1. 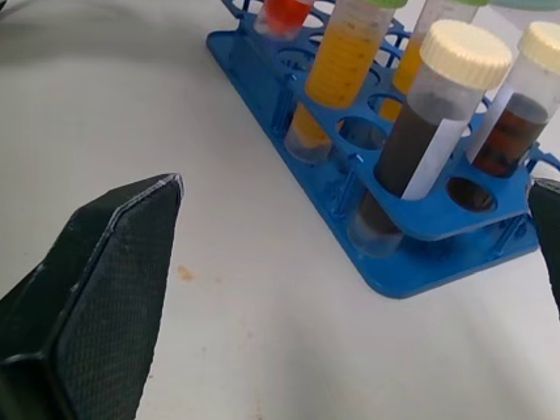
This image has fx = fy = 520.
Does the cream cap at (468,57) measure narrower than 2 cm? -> no
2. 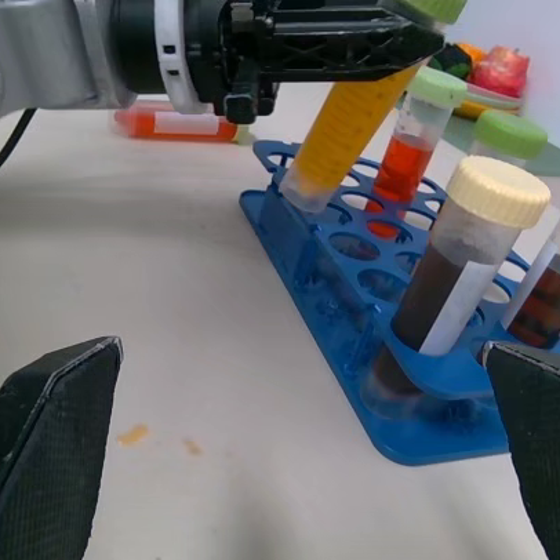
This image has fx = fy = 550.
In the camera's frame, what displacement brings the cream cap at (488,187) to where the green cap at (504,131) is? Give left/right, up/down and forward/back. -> right: 3.9 cm, then up: 4.6 cm, then forward: 7.2 cm
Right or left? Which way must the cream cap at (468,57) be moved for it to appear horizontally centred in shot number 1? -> left
